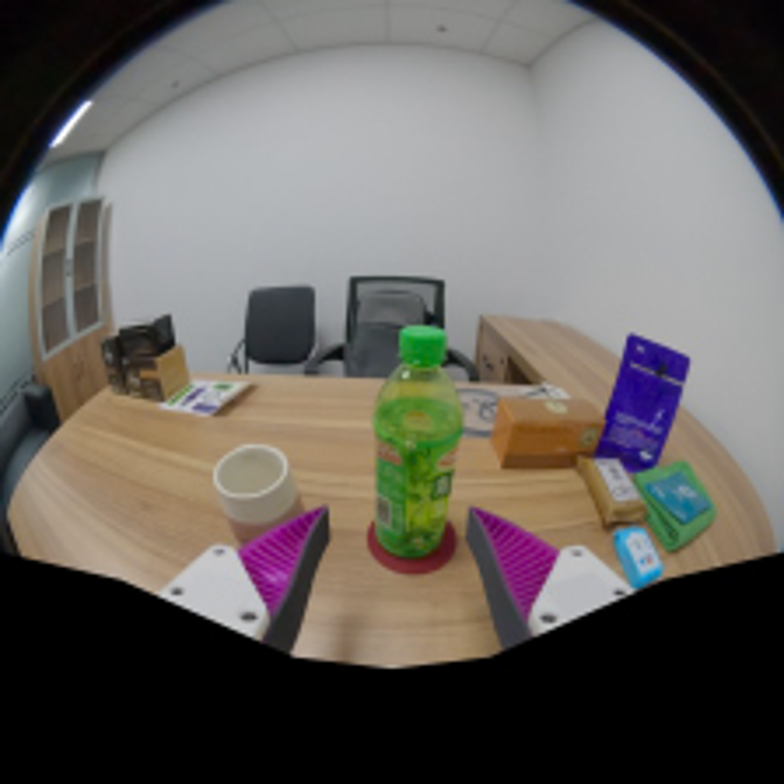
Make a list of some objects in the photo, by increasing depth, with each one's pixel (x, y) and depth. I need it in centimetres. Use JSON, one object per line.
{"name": "green plastic bottle", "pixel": [418, 414], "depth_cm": 18.8}
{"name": "dark red coaster", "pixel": [439, 558], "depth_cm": 25.3}
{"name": "white ceramic cup", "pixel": [257, 488], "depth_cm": 29.3}
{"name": "purple pouch", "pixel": [645, 397], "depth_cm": 32.8}
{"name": "brown cardboard box", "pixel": [526, 432], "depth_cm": 34.8}
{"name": "brown cardboard box", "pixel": [155, 379], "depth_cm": 47.2}
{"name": "paper booklet", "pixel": [197, 397], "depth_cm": 52.0}
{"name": "paper booklet", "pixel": [481, 404], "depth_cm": 53.6}
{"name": "black office chair", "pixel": [379, 306], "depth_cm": 112.5}
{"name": "black office chair", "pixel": [281, 320], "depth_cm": 135.9}

